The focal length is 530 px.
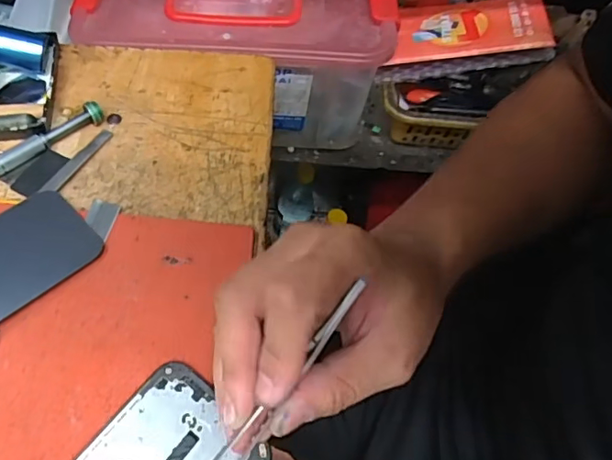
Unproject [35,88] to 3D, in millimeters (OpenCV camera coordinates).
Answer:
(-213, -111, 378)

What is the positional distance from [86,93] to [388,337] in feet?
0.93

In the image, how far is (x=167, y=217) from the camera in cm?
33.5

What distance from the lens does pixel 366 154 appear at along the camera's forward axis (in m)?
0.62

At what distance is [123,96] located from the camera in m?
0.38

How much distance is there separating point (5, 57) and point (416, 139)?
42.7 centimetres

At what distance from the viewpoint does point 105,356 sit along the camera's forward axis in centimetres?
27.8

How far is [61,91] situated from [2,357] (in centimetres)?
20.8

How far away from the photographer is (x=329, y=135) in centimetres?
58.5

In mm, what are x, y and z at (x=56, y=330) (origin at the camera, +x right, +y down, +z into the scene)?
(-139, 56, 280)

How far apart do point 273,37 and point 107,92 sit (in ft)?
0.56

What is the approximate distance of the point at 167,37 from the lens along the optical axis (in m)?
0.47

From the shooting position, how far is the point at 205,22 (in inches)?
19.14

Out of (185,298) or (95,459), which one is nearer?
(95,459)

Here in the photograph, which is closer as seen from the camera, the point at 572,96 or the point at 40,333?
the point at 40,333

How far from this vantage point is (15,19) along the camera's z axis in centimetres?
52.9

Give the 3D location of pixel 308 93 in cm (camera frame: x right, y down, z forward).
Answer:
(0.1, -13.7, 52.6)

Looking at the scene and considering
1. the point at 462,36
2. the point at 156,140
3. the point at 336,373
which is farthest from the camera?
the point at 462,36

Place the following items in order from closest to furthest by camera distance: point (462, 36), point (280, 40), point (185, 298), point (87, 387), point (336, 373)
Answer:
point (336, 373)
point (87, 387)
point (185, 298)
point (280, 40)
point (462, 36)

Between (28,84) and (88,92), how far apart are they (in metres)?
0.05

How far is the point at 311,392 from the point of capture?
234mm

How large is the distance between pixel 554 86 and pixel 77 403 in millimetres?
367

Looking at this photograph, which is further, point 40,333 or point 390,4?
point 390,4
